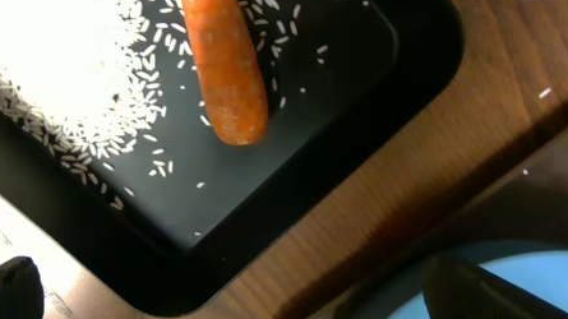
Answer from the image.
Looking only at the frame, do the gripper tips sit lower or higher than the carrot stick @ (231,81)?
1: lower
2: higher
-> 1
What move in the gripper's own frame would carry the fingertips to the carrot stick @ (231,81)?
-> right 0.1 centimetres, then up 1.2 centimetres, then forward 10.1 centimetres
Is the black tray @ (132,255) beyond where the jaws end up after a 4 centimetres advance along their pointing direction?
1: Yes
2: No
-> 1
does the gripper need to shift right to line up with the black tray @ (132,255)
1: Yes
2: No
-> 2
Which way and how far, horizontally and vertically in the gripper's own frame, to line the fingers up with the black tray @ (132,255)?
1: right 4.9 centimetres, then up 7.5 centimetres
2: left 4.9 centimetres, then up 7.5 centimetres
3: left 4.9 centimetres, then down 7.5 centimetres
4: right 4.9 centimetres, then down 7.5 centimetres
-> 3
